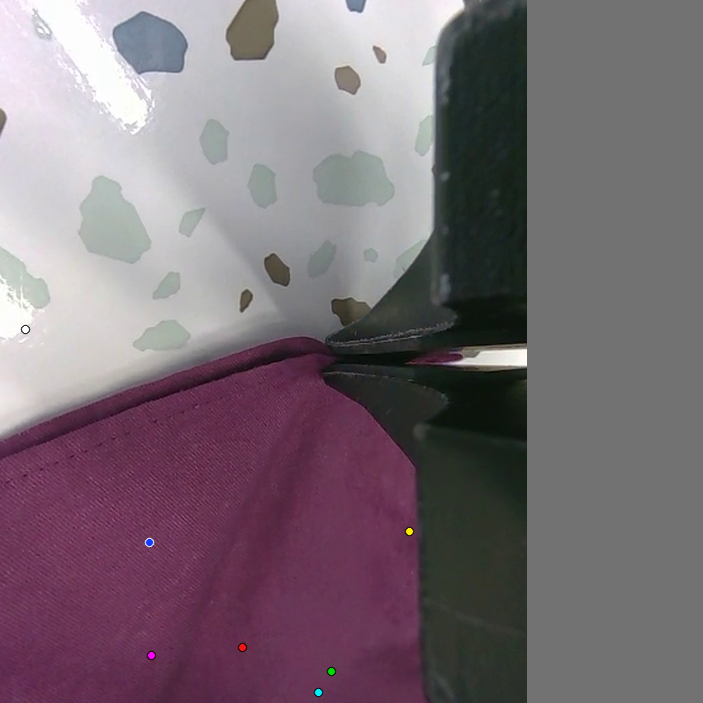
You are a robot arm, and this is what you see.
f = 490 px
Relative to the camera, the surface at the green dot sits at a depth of 16.3 centimetres.
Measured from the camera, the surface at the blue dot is 12.9 centimetres away.
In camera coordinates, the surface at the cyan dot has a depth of 16.2 centimetres.
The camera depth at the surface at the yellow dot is 17.2 centimetres.
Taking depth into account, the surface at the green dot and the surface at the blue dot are 8.6 centimetres apart.
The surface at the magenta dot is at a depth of 13.8 centimetres.
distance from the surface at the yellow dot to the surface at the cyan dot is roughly 6.2 centimetres
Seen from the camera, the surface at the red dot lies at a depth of 15.0 centimetres.
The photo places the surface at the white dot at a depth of 11.2 centimetres.
